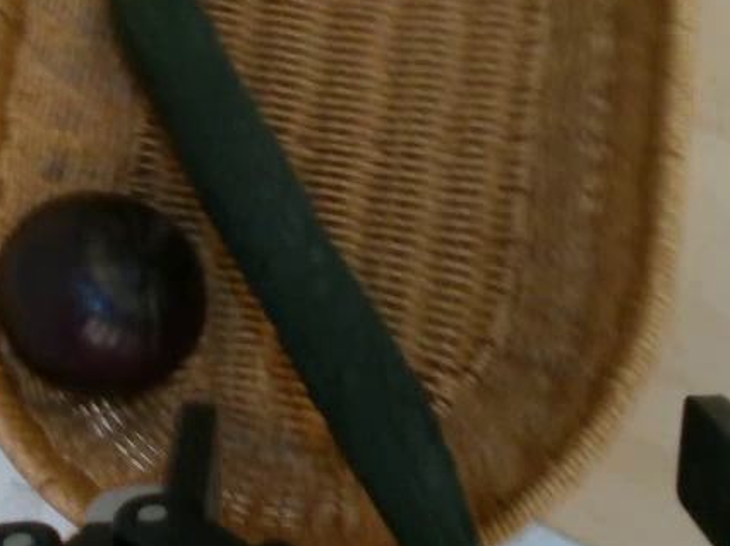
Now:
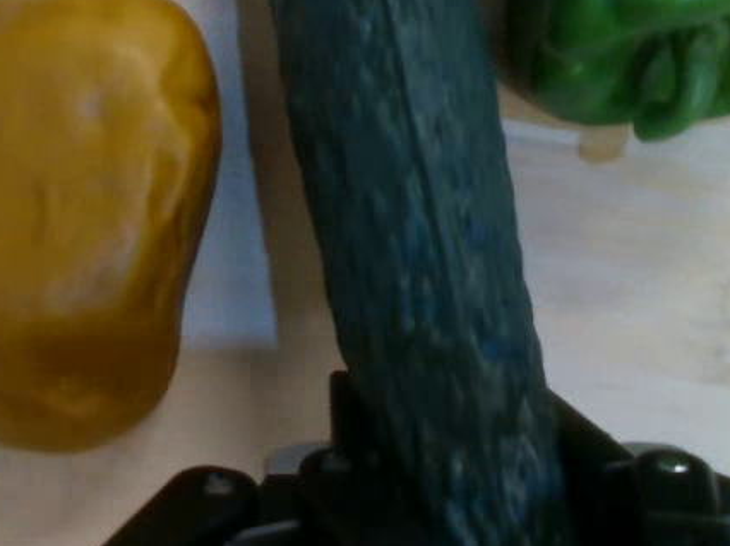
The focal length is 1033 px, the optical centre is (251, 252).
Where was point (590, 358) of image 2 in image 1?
out of view
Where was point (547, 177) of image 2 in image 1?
out of view
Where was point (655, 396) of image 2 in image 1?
out of view
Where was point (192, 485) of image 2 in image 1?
on the gripper
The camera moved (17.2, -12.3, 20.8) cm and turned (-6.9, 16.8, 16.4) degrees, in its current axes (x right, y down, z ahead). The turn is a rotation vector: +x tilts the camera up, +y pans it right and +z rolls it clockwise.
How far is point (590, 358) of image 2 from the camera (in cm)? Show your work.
In image 1: out of view, so can't triangulate
Depth ~ 22.3 cm
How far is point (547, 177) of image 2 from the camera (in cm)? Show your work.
In image 1: out of view, so can't triangulate
Depth ~ 22.6 cm
